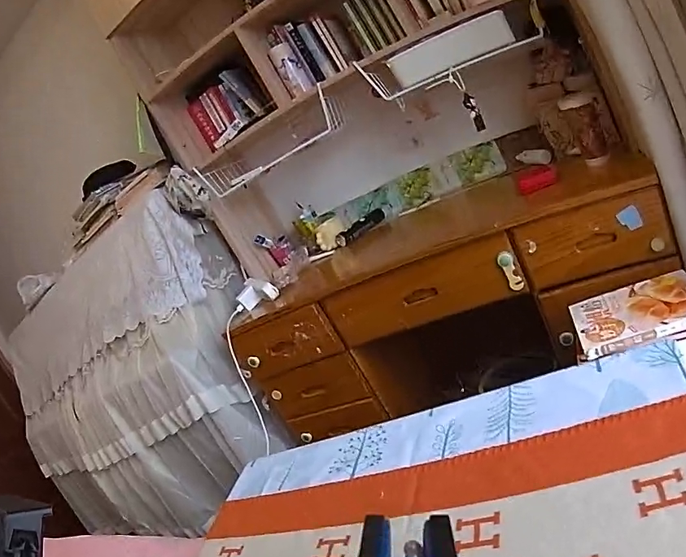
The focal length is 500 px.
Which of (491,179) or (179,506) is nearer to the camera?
(491,179)

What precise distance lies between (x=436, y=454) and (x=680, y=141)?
2.482 ft

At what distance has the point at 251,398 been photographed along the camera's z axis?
1.510 meters

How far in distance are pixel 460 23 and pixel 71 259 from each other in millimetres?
1656

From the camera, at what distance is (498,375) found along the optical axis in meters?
1.317

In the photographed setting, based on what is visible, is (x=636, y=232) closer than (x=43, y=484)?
Yes

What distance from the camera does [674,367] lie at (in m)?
0.448

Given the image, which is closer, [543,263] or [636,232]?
[636,232]

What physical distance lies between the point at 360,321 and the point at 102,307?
1.011m

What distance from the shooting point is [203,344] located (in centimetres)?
147.6

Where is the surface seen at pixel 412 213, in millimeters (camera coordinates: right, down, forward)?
(210, -206, 1539)

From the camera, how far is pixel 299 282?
4.644 ft

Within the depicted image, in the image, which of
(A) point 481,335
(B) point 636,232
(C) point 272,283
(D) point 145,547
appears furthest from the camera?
(C) point 272,283

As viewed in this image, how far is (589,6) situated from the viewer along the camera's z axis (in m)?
0.753

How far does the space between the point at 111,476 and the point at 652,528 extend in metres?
1.977

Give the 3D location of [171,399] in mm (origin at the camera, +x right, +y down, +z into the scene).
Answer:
(-543, 353, 1460)

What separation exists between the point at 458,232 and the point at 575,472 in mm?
727

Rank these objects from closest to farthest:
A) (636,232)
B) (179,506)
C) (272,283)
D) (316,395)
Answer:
(636,232) → (316,395) → (272,283) → (179,506)

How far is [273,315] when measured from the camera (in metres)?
1.309

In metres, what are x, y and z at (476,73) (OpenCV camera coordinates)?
(0.368, -0.629, 1.364)

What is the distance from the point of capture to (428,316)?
3.790 ft

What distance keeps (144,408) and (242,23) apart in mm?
1224

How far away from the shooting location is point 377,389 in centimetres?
130.7
